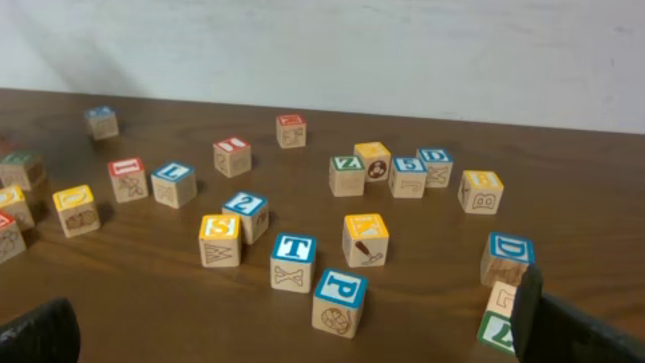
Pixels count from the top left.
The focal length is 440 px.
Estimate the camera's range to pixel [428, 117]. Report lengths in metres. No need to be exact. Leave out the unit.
0.61

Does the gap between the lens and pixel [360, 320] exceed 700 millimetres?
Nope

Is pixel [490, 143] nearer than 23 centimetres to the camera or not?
Nope

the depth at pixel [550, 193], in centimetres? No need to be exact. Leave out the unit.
47

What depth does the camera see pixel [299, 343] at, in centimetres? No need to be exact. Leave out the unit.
29

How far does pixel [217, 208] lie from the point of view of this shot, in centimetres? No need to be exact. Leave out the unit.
41

